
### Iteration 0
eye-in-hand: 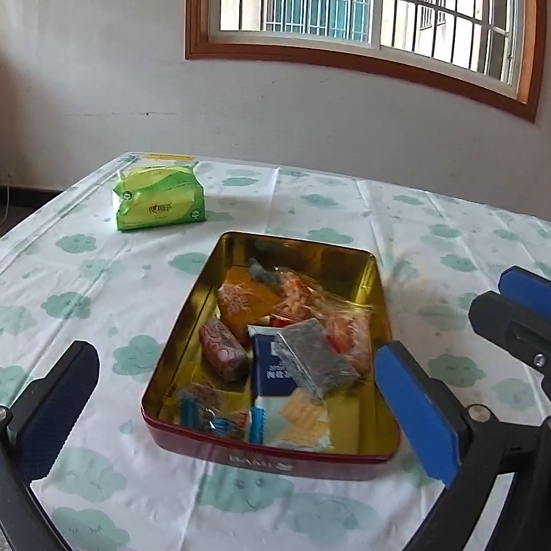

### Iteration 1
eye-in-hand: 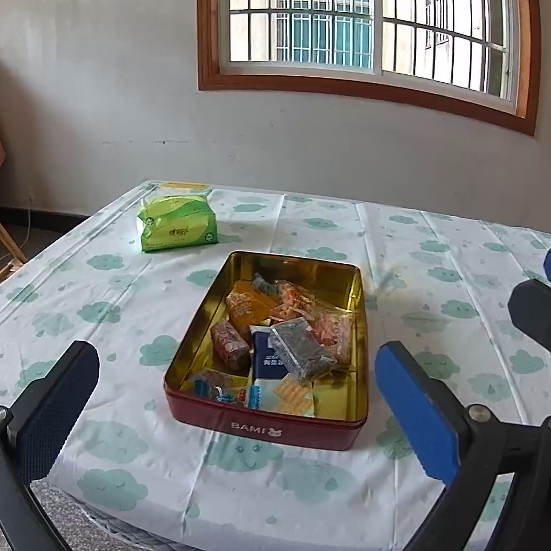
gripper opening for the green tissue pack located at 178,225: 0.094 m
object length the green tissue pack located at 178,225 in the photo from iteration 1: 0.131 m
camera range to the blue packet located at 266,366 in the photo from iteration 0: 0.249 m
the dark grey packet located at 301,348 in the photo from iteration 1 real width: 0.039 m
